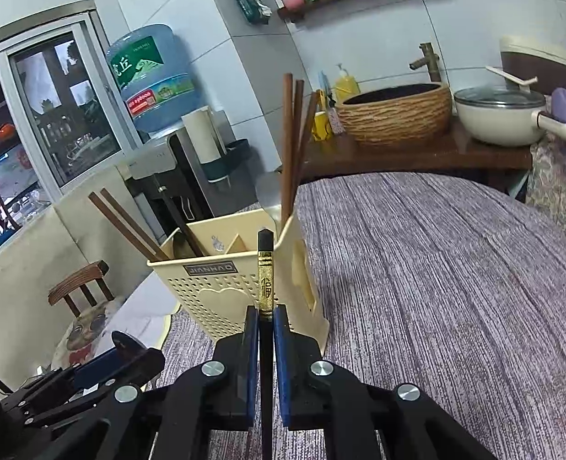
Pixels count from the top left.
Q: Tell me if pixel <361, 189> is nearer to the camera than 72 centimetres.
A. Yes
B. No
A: A
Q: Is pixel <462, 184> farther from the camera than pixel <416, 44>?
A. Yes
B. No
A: B
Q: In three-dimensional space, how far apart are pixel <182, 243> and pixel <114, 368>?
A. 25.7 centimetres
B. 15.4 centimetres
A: B
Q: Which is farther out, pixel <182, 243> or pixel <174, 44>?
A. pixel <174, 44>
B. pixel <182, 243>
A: A
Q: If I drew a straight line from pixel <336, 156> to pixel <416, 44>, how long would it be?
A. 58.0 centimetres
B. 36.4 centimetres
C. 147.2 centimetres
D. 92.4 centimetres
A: A
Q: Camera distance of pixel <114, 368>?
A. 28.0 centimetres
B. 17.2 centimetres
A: B
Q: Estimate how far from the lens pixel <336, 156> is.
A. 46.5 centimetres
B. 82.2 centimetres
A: B
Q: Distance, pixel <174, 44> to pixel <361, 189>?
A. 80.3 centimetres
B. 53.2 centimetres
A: A
